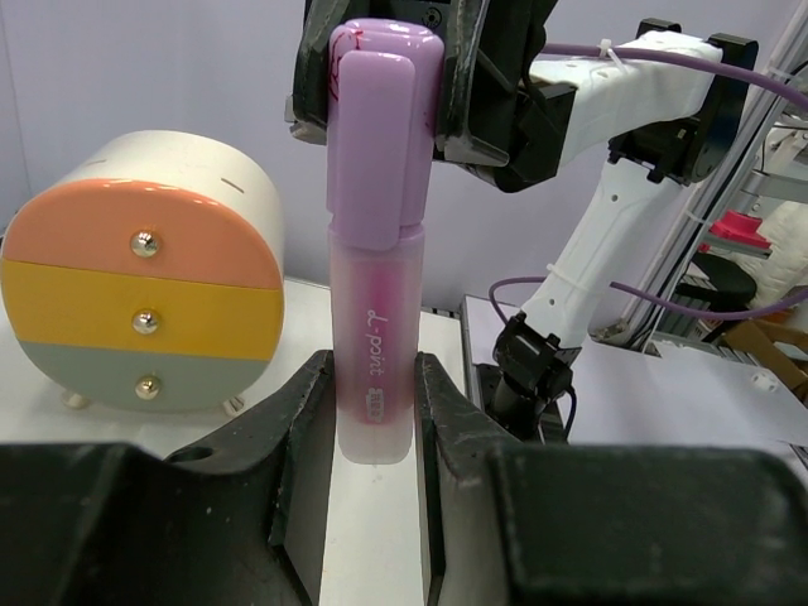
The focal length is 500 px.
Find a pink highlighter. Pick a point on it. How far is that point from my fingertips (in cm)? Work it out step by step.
Where the fingertips would meet: at (376, 363), depth ≈ 14.9 cm
Pink highlighter: at (385, 62), depth ≈ 9.4 cm
Forward = object depth - fingertip depth = 9.4 - 14.9 = -5.5 cm
Right of the fingertips ≈ 0.4 cm
Down from the fingertips ≈ -6.4 cm
Straight-line distance = sqrt(forward^2 + right^2 + down^2) = sqrt((-5.5)^2 + 0.4^2 + (-6.4)^2) = 8.4 cm
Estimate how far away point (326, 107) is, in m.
0.103
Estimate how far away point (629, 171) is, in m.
0.461
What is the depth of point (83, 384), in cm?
46.4
